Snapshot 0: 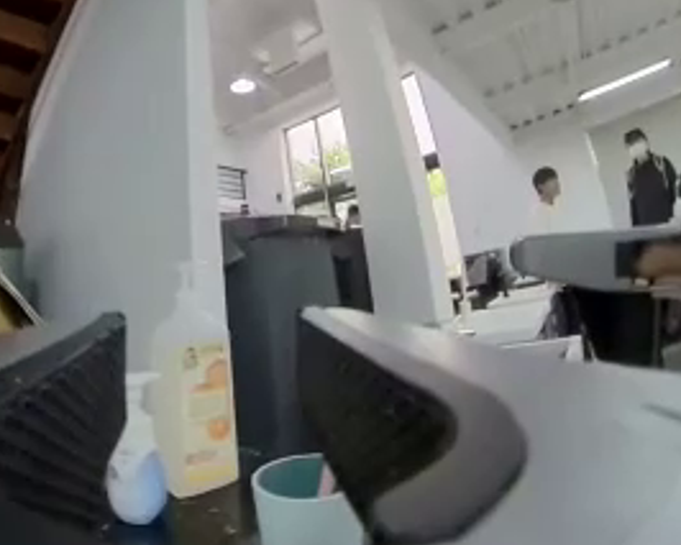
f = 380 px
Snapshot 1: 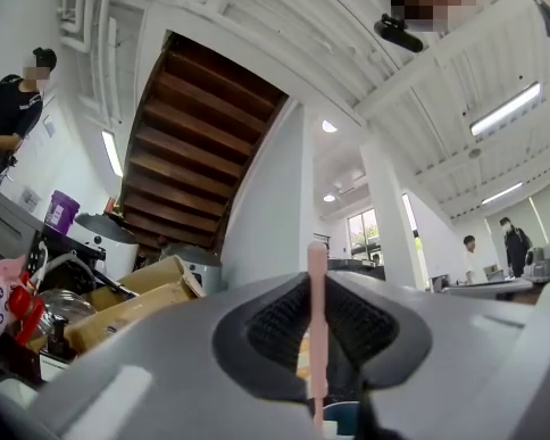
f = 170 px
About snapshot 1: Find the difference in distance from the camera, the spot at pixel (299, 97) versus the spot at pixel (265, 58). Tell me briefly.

27cm farther.

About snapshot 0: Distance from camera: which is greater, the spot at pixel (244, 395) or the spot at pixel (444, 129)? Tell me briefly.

The spot at pixel (444, 129) is the more distant one.

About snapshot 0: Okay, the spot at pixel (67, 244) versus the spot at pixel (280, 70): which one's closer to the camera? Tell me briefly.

the spot at pixel (67, 244)

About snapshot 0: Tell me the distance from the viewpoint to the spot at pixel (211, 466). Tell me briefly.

Looks like 48cm.

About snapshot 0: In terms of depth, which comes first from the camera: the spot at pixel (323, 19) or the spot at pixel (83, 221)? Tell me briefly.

The spot at pixel (83, 221) is closer to the camera.

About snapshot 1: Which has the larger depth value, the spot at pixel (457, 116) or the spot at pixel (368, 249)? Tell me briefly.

It would be the spot at pixel (368, 249).

